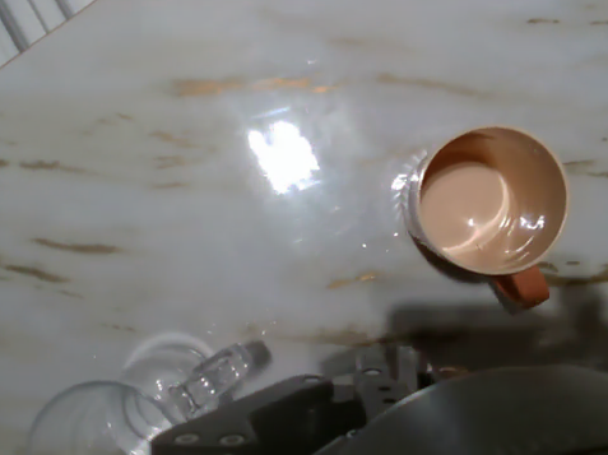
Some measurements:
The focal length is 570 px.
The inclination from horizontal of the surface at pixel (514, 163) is 89°.
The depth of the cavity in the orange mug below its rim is 9.4 centimetres.
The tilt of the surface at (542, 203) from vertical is 1°.
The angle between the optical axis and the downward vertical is 4°.
